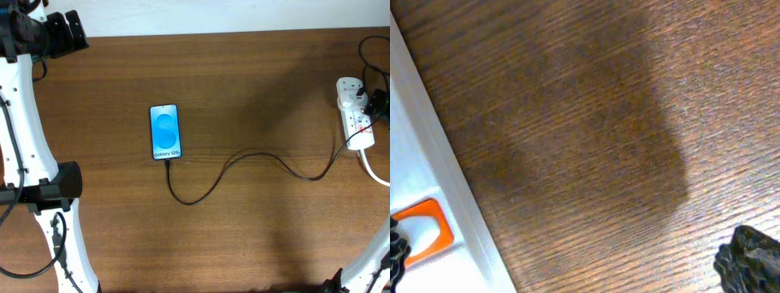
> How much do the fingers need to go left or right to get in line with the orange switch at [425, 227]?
4.2 centimetres to the left
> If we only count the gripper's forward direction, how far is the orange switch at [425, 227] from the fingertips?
~0.7 centimetres
